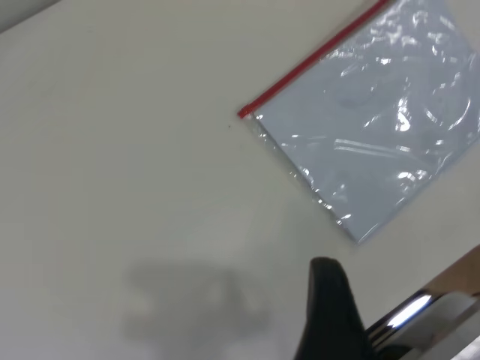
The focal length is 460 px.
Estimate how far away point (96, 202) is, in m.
0.572
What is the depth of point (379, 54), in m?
0.638
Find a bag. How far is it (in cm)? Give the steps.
Position in the image: (375, 127)
Edges: (328, 43), (443, 169)
Span in the image = sqrt((443 - 328)**2 + (169 - 43)**2) = 171 px
Real span ~ 22.8 cm
Distance from the camera = focal length * real span / span in the image = 460 * 22.8 / 171 = 61.3 cm
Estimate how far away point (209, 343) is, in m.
0.554
